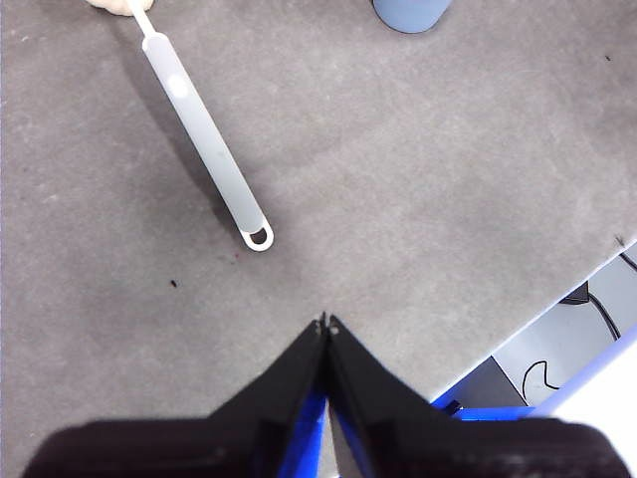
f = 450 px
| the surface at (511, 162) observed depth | 34.0 cm |
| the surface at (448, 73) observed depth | 35.7 cm |
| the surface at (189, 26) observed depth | 34.0 cm |
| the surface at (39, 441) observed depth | 25.2 cm |
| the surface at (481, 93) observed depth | 35.5 cm |
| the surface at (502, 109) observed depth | 35.3 cm |
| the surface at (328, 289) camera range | 29.6 cm |
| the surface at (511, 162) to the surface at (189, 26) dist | 26.1 cm |
